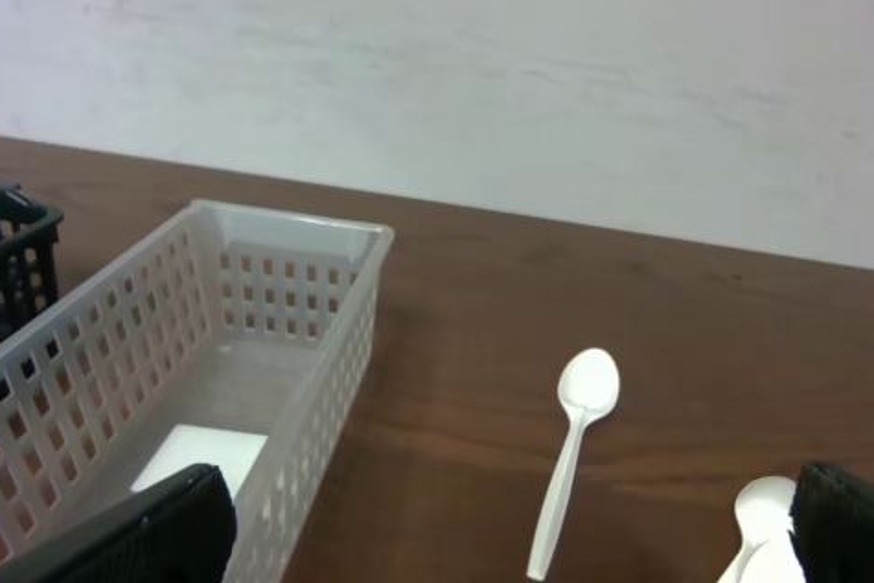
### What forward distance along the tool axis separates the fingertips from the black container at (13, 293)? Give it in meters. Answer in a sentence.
Only counting the approach direction, the black container at (13, 293) is forward of the fingertip plane by 0.213m.

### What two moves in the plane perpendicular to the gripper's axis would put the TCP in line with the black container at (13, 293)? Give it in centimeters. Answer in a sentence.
To line the gripper up with the black container at (13, 293) in its own frame, it should move 26.1cm to the left and 6.0cm down.

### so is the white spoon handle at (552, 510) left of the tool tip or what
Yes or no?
no

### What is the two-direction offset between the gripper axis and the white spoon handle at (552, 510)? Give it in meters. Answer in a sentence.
To center the white spoon handle at (552, 510) on the tool axis, the gripper moves 0.026m to the right and 0.156m down.

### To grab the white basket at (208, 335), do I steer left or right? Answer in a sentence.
The white basket at (208, 335) lies to the gripper's left.

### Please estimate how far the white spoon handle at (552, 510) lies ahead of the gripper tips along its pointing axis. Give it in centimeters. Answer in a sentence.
The fingertips would draw level with the white spoon handle at (552, 510) after a forward move of 15.9cm.

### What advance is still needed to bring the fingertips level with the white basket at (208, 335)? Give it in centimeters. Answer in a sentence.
Ignoring sideways offset, the white basket at (208, 335) is ahead of the fingertips along the approach axis by 25.0cm.

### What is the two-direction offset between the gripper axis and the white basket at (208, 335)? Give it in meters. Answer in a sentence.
The sideways and vertical offset from the gripper's axis to the white basket at (208, 335) is 0.182m to the left and 0.105m down.

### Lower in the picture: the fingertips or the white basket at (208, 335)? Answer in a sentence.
In the picture, the fingertips appear lower than the white basket at (208, 335).

